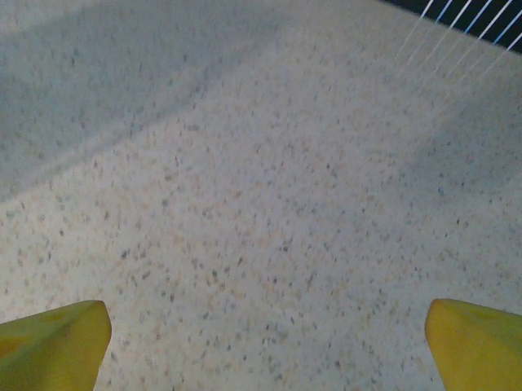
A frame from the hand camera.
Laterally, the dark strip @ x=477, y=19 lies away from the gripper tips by 25 cm to the right.
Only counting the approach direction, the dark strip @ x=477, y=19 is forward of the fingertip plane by 35 cm.
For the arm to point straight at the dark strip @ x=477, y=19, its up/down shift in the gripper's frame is 10 cm up.
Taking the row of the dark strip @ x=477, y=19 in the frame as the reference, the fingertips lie below it.
